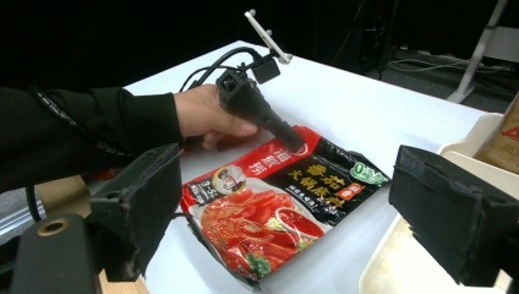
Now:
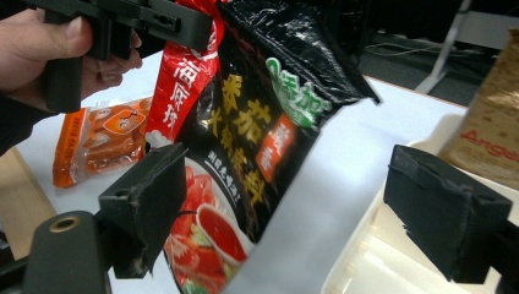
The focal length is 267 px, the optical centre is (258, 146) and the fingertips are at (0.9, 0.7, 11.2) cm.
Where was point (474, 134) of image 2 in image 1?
[516, 130]
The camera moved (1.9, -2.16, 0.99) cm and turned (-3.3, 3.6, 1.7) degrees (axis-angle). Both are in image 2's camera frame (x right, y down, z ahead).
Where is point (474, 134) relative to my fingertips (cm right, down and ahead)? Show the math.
Same point in image 1: (516, 130)
Lens distortion: small
Without the rotation = (516, 130) rotated by (3.3, -3.6, -1.7) degrees = (486, 109)
Shift in y = 109 − 134 = -25 px
Pixels from centre = 109 − 146 = -37 px
Depth = (focal length × move down − pixels from centre × move ahead) / shift = (267 × (-2.16) − (-37) × 0.99) / (-25) = (-576.72 − (-36.63)) / (-25) = -540.09 / (-25) = 21.6 cm
Right of the camera = (x − centre x) × depth / focal length = (474 − 258) × 21.6 / 267 = 17.5 cm
Down from the camera = (y − centre y) × depth / focal length = (134 − 146) × 21.6 / 267 = -1.0 cm
Offset = (right, down, depth) − fingertips = (17.5, -1.0, 21.6) − (0.9, 0.7, 11.2) = (16.6, -1.7, 10.4) cm
Between the fingers? no
